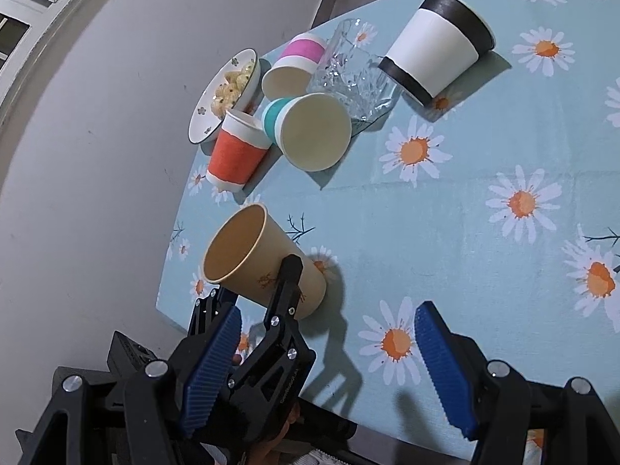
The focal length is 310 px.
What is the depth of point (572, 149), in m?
0.162
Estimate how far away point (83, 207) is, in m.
0.604
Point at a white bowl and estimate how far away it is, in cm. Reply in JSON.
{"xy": [204, 124], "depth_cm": 56.2}
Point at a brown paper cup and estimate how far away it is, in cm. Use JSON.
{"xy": [252, 263], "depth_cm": 20.5}
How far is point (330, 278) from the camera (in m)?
0.271
